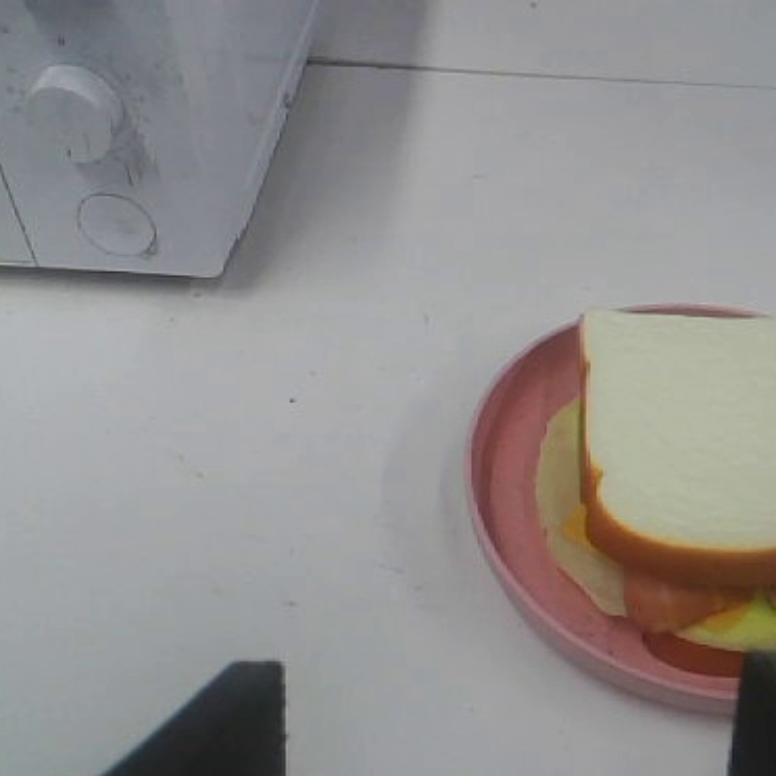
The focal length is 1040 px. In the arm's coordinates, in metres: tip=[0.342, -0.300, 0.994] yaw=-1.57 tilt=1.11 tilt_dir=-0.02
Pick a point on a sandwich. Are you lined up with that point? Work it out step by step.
Sandwich: pixel (710, 457)
Going straight down, the gripper lands: below the picture
Offset right in the picture: about 0.090 m
Offset up in the picture: about 0.213 m
Picture right, in the arm's axes = (cos(yaw), sin(yaw)) = (cos(-1.57), sin(-1.57)) = (0.001, -1.000)
Picture up, in the arm's axes = (-sin(yaw), cos(yaw)) = (1.000, 0.001)
Move = offset right * picture right + offset up * picture up = 0.090 * (0.001, -1.000) + 0.213 * (1.000, 0.001) = (0.213, -0.090) m
Target = tip + move = (0.342, -0.300) + (0.213, -0.090) = (0.555, -0.390) m
Length of the move = sqrt(0.213^2 + (-0.090)^2) = 0.231 m
Lined up (within 0.02 m)? 0.231 >= 0.02, so no
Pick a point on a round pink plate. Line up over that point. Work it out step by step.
Round pink plate: pixel (507, 447)
Going straight down, the gripper lands: below the picture
Offset right in the picture: about 0.015 m
Offset up in the picture: about 0.250 m
Picture right, in the arm's axes = (cos(yaw), sin(yaw)) = (cos(-1.57), sin(-1.57)) = (0.001, -1.000)
Picture up, in the arm's axes = (-sin(yaw), cos(yaw)) = (1.000, 0.001)
Move = offset right * picture right + offset up * picture up = 0.015 * (0.001, -1.000) + 0.250 * (1.000, 0.001) = (0.250, -0.015) m
Target = tip + move = (0.342, -0.300) + (0.250, -0.015) = (0.592, -0.315) m
Length of the move = sqrt(0.250^2 + (-0.015)^2) = 0.250 m
Lined up before the move (within 0.02 m)? 0.250 >= 0.02, so no
